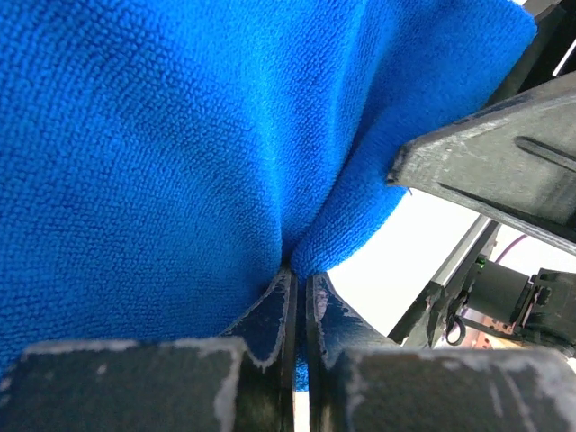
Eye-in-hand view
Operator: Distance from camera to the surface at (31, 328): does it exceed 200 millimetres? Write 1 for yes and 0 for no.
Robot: 0
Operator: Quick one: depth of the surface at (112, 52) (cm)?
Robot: Around 6.7 centimetres.
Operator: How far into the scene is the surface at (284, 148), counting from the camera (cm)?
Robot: Maybe 11.3 centimetres.
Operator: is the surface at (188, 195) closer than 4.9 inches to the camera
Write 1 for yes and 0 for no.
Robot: 1
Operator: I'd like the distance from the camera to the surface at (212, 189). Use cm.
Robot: I'd estimate 9.7 centimetres.
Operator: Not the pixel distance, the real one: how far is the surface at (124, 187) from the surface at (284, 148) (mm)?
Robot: My estimate is 48 millimetres.
